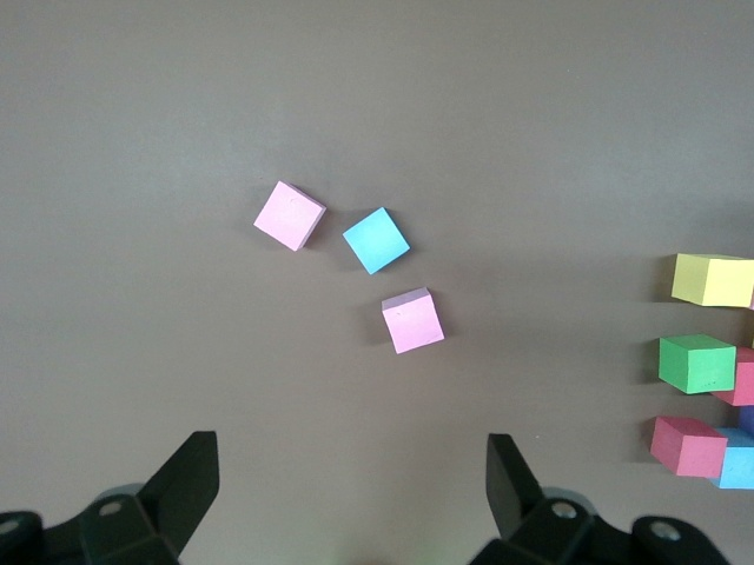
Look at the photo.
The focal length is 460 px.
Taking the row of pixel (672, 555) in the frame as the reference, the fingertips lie above it.
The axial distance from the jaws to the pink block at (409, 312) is 16.0 inches.
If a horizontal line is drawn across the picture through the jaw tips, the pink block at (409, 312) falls above it.
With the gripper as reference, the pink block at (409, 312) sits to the right.
